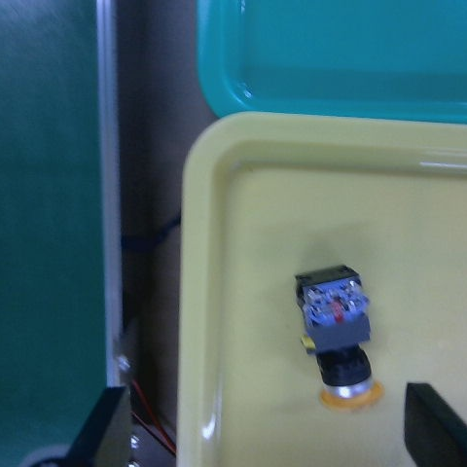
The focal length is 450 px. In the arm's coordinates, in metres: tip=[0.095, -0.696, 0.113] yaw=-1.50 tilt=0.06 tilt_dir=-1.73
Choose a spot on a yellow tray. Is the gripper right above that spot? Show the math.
Yellow tray: pixel (427, 206)
Where the gripper would land: (240, 307)
Gap right in the picture: about 0.115 m
Gap up in the picture: about 0.060 m
Picture right, in the arm's axes = (cos(yaw), sin(yaw)) = (cos(-1.50), sin(-1.50)) = (0.071, -0.997)
Picture up, in the arm's axes = (-sin(yaw), cos(yaw)) = (0.997, 0.071)
Move = gap right * picture right + gap up * picture up = 0.115 * (0.071, -0.997) + 0.060 * (0.997, 0.071) = (0.068, -0.110) m
Target = tip + move = (0.095, -0.696) + (0.068, -0.110) = (0.163, -0.806) m
Length of the move = sqrt(0.068^2 + (-0.110)^2) = 0.129 m
Lined up (within 0.02 m)? 0.129 >= 0.02, so no
